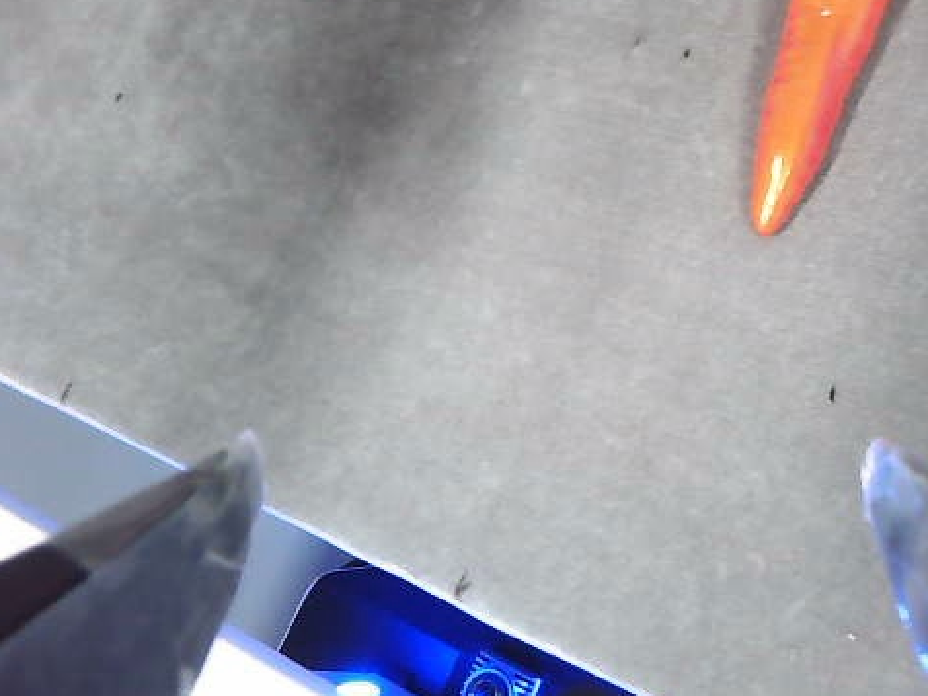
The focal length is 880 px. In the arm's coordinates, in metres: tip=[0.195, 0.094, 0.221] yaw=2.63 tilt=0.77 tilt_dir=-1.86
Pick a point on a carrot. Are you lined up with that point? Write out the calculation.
Carrot: at (819, 53)
Spot straight below the gripper: (683, 572)
Gap right in the picture ≈ 0.063 m
Gap up in the picture ≈ 0.192 m
Picture right, in the arm's axes = (cos(yaw), sin(yaw)) = (cos(2.63), sin(2.63)) = (-0.872, 0.490)
Picture up, in the arm's axes = (-sin(yaw), cos(yaw)) = (-0.490, -0.872)
Move = gap right × picture right + gap up × picture up = 0.063 × (-0.872, 0.490) + 0.192 × (-0.490, -0.872) = (-0.149, -0.137) m
New position = tip + move = (0.195, 0.094) + (-0.149, -0.137) = (0.046, -0.043) m
Length of the move = √((-0.149)² + (-0.137)²) = 0.202 m
Lined up (within 0.02 m)? 0.202 ≥ 0.02, so no
